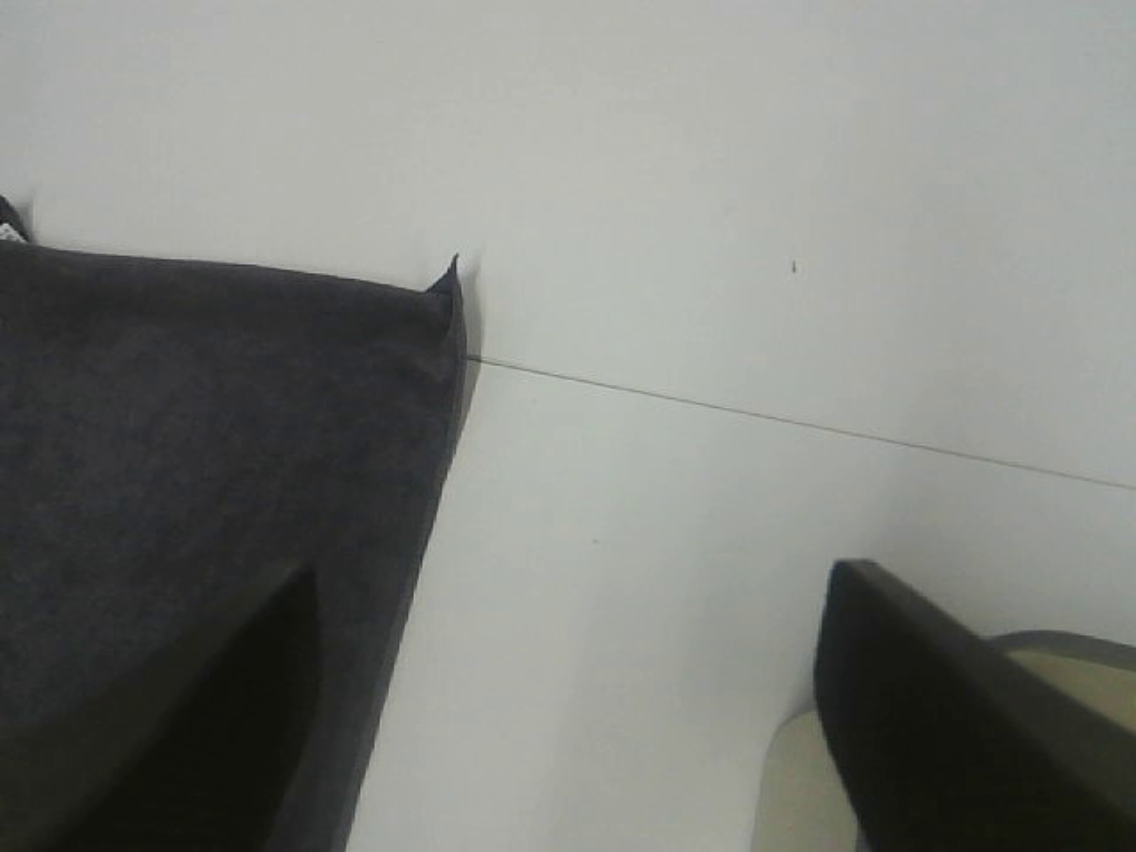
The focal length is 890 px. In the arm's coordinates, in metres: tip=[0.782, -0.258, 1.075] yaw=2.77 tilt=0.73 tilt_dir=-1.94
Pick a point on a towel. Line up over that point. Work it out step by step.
Towel: at (197, 444)
Spot straight below the gripper: (555, 708)
Gap right in the picture ≈ -0.183 m
Gap up in the picture ≈ 0.128 m
Picture right, in the arm's axes = (cos(yaw), sin(yaw)) = (cos(2.77), sin(2.77)) = (-0.932, 0.363)
Picture up, in the arm's axes = (-sin(yaw), cos(yaw)) = (-0.363, -0.932)
Move = gap right × picture right + gap up × picture up = -0.183 × (-0.932, 0.363) + 0.128 × (-0.363, -0.932) = (0.124, -0.186) m
New position = tip + move = (0.782, -0.258) + (0.124, -0.186) = (0.906, -0.444) m
Length of the move = √(0.124² + (-0.186)²) = 0.224 m
Already lined up (within 0.02 m)? 0.224 ≥ 0.02, so no
